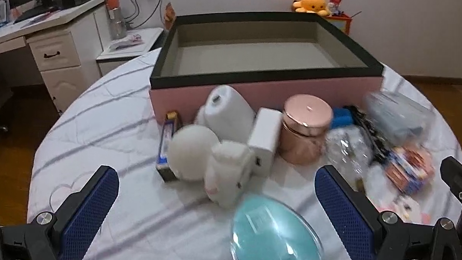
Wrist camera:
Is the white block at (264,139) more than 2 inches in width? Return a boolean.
False

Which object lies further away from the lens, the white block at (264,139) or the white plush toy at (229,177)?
The white block.

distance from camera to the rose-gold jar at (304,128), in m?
About 0.19 metres.

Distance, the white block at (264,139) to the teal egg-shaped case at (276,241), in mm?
About 88 millimetres.

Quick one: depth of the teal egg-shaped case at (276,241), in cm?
About 12 centimetres.

